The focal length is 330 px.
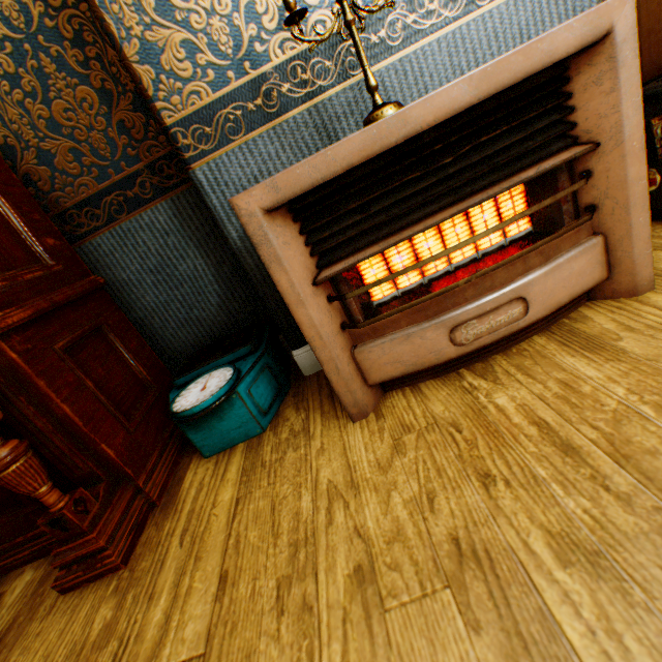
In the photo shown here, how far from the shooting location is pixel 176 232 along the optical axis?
5.85 ft

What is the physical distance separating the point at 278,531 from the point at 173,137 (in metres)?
1.51

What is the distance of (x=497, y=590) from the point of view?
667mm

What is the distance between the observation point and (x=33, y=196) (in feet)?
5.44

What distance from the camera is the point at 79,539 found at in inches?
46.5

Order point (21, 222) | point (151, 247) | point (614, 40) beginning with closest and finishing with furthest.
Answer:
point (614, 40) → point (21, 222) → point (151, 247)

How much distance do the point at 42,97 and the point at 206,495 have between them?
1.92 meters

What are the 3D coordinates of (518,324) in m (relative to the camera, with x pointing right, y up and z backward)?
(0.67, 0.02, -1.18)

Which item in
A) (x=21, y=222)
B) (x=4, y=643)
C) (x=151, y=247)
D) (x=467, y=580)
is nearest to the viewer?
(x=467, y=580)

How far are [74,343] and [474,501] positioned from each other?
1.61 metres

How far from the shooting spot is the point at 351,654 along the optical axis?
26.9 inches

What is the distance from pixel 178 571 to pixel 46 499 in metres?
0.55

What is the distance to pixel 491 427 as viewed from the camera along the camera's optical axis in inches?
39.4

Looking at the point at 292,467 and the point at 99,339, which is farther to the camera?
the point at 99,339

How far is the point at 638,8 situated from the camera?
4.99 feet

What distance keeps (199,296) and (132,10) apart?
47.2 inches

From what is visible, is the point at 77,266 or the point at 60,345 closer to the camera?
the point at 60,345

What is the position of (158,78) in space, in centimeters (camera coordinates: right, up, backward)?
(-66, 96, -126)

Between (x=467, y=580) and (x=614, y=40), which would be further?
(x=614, y=40)

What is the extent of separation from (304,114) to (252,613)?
168 cm

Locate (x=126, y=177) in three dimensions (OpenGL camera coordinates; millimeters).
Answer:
(-1028, 773, -1666)

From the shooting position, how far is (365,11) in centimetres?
101

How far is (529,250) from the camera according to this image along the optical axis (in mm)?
1072
